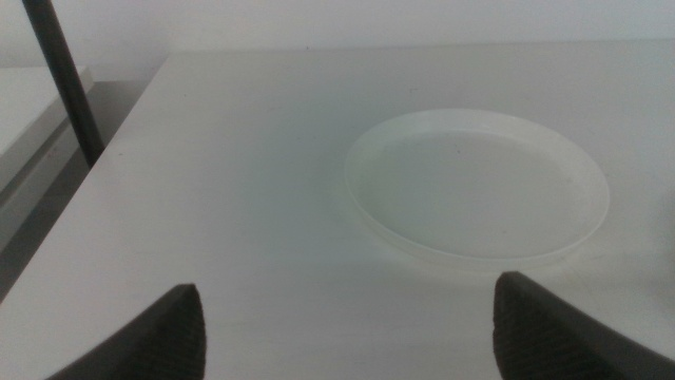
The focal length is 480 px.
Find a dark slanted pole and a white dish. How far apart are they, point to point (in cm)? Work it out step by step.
Dark slanted pole: pixel (63, 76), depth ≈ 38.2 cm
White dish: pixel (477, 190), depth ≈ 36.7 cm
Gap across the image ≈ 33.7 cm
Depth gap = 38.2 − 36.7 = 1.5 cm
Straight-line distance = √(gap across the image² + depth gap²) = √(33.7² + 1.5²) = 33.7 cm
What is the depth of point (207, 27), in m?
0.600
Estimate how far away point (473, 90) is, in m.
0.508
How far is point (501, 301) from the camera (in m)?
0.113
